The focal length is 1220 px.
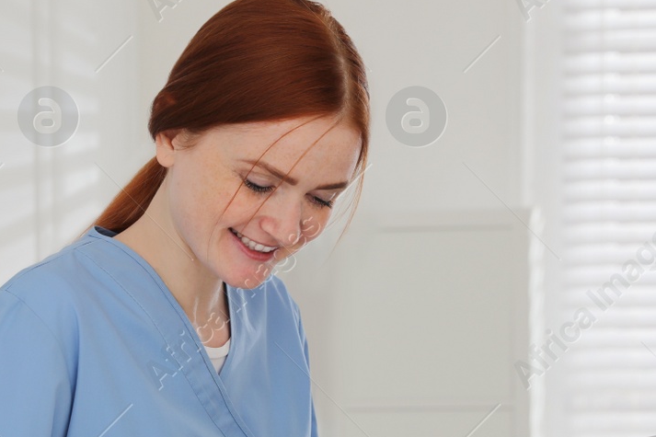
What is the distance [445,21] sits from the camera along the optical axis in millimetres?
3757

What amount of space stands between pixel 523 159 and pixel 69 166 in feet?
4.51

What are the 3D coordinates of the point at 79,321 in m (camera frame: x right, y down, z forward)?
(-0.26, 0.11, 1.26)

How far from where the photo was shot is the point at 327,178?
52.4 inches

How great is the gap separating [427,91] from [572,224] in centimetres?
61

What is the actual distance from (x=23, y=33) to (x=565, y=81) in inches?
68.7

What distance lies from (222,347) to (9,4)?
1632 millimetres

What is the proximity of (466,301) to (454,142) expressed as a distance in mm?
729

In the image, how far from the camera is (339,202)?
356 cm

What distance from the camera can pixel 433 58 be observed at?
12.3 feet

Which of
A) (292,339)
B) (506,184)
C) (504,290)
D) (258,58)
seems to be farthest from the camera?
(506,184)

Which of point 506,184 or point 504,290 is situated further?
point 506,184

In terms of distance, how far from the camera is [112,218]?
148cm

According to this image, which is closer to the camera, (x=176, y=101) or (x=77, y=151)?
(x=176, y=101)

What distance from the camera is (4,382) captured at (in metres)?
1.18

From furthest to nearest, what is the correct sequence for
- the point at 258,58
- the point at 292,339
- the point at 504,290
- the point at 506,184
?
the point at 506,184 → the point at 504,290 → the point at 292,339 → the point at 258,58

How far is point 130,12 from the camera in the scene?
3.79m

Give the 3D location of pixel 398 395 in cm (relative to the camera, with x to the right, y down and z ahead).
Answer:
(18, 46, 317)

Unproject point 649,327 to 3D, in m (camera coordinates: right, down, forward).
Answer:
(0.97, 0.33, 3.80)

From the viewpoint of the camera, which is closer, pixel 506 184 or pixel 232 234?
pixel 232 234

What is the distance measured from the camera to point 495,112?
3764mm

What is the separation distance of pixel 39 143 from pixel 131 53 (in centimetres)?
91

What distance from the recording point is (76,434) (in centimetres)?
123
